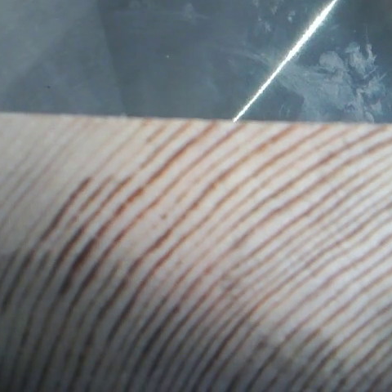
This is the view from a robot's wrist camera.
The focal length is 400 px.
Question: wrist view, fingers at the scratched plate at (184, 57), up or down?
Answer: Up.

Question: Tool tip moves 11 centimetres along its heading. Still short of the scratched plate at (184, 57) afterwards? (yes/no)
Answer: No.

